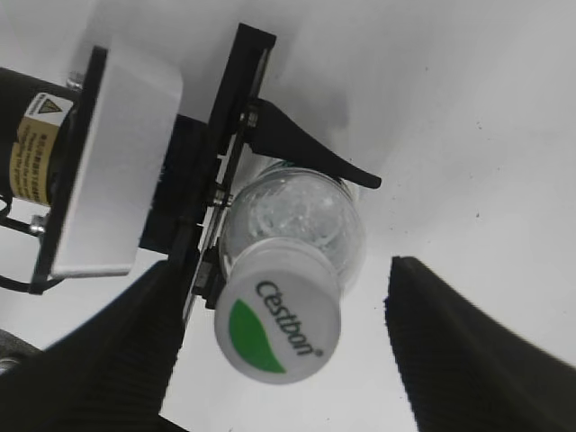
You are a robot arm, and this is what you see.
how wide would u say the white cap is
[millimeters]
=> 31 millimetres.
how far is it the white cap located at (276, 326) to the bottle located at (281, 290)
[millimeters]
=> 9 millimetres.
